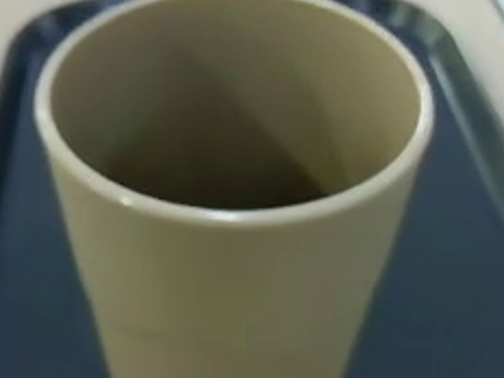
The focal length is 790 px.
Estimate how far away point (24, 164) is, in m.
0.388
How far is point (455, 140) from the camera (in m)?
0.388
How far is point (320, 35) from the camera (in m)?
0.194
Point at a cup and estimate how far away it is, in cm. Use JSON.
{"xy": [235, 235], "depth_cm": 14.1}
